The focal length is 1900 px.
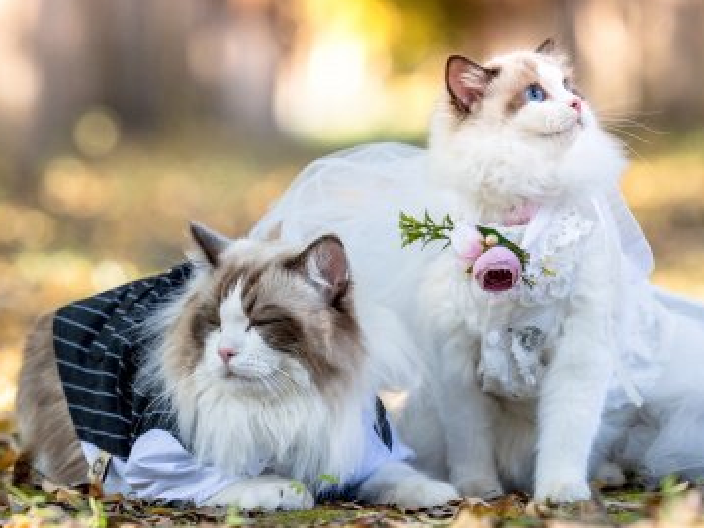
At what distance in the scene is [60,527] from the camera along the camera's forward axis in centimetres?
535

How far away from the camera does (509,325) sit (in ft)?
19.8

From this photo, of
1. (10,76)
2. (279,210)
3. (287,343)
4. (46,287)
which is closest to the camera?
(287,343)

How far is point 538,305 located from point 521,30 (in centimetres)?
3692

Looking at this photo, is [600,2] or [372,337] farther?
[600,2]

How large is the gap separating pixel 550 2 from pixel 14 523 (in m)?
34.5

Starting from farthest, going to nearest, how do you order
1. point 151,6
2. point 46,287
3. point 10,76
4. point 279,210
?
point 151,6 > point 10,76 > point 46,287 > point 279,210

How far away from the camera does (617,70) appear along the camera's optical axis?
102 ft

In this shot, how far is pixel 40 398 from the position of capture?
6.60 m

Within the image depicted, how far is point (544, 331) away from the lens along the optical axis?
605 cm

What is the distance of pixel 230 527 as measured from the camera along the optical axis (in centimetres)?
548

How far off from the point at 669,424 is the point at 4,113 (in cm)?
1478

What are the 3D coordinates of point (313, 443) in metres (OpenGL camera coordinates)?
(-0.12, -0.56, -5.96)

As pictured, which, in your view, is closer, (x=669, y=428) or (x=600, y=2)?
(x=669, y=428)

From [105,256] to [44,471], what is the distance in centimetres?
769

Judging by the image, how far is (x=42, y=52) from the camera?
22115mm

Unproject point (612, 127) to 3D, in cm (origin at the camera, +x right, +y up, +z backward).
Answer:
(91, 48, -659)

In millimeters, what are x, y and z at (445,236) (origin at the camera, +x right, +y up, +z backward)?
(300, 89, -6073)

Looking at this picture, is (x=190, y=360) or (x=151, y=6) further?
(x=151, y=6)

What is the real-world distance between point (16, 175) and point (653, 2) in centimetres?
1169

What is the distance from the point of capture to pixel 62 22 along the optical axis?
934 inches

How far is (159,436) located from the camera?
6.05m

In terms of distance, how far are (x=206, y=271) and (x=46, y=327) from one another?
0.85 metres
